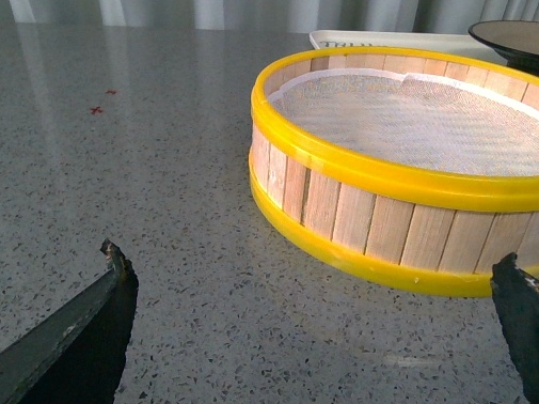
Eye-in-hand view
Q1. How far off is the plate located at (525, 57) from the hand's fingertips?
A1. 39.7 centimeters

